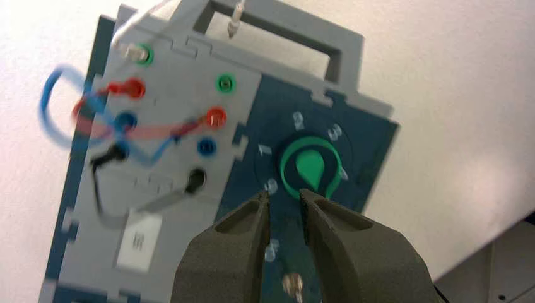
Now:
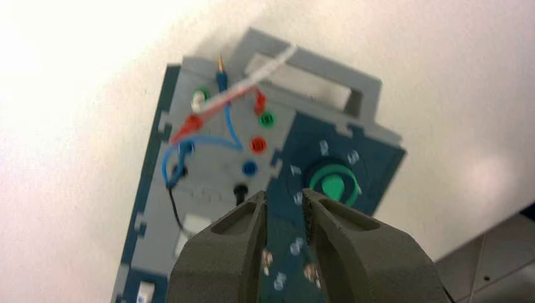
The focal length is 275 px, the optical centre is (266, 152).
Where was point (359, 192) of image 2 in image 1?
[345, 177]
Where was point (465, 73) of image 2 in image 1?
[458, 51]
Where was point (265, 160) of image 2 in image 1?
[226, 136]
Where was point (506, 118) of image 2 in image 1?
[508, 103]
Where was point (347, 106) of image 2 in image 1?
[326, 76]
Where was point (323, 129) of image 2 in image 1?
[296, 97]
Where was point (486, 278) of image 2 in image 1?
[501, 297]
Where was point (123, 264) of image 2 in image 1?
[48, 278]
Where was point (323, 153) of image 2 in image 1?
[298, 127]
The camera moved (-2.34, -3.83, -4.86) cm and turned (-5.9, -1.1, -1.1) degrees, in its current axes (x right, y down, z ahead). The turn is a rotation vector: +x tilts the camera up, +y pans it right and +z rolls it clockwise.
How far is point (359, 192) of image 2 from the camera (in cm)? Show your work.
Match in image 1: (345, 177)
Lens distortion: small
With the camera's turn undone = (345, 177) rotated by (5.9, 1.1, 1.1) degrees = (350, 150)
Parallax in y = 150 - 192 = -42 px
Pixels from centre = 150 - 152 = -2 px
Depth = (focal length * move down - pixels from centre * move ahead) / parallax = (275 * (-3.83) - (-2) * (-4.86)) / (-42) = (-1053.25 - 9.72) / (-42) = -1062.97 / (-42) = 25.3 cm
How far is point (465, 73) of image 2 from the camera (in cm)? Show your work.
Match in image 1: (458, 51)
Lens distortion: small
With the camera's turn undone = (458, 51) rotated by (5.9, 1.1, 1.1) degrees = (477, 20)
Parallax in y = 20 - 73 = -53 px
Pixels from centre = 20 - 152 = -132 px
Depth = (focal length * move down - pixels from centre * move ahead) / parallax = (275 * (-3.83) - (-132) * (-4.86)) / (-53) = (-1053.25 - 641.52) / (-53) = -1694.77 / (-53) = 32.0 cm
